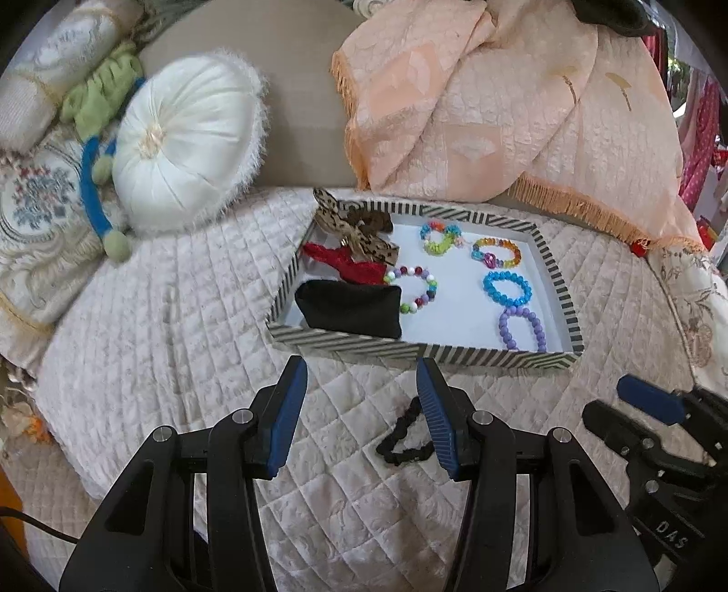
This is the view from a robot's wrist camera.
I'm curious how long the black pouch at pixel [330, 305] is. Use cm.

approx. 9.8 centimetres

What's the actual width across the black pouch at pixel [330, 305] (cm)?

approx. 4.7 centimetres

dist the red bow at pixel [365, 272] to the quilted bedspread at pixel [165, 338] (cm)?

approx. 25.9 centimetres

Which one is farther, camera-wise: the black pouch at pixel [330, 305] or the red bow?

the red bow

